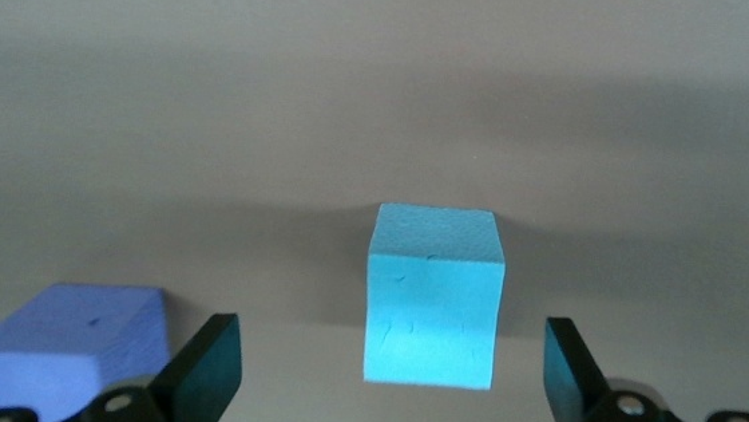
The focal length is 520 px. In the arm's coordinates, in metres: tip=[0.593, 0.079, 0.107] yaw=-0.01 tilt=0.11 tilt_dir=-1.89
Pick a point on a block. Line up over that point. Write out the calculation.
Block: pixel (435, 257)
Where the gripper would land: (409, 248)
Gap right in the picture ≈ 0.011 m
Gap up in the picture ≈ -0.003 m
Picture right, in the arm's axes = (cos(yaw), sin(yaw)) = (cos(-0.01), sin(-0.01)) = (1.000, -0.010)
Picture up, in the arm's axes = (-sin(yaw), cos(yaw)) = (0.010, 1.000)
Move = gap right · picture right + gap up · picture up = 0.011 · (1.000, -0.010) + (-0.003) · (0.010, 1.000) = (0.011, -0.003) m
New position = tip + move = (0.593, 0.079) + (0.011, -0.003) = (0.604, 0.076) m
Distance to move = √(0.011² + (-0.003)²) = 0.011 m
Lined up before moving (within 0.02 m)? 0.011 < 0.02, so yes
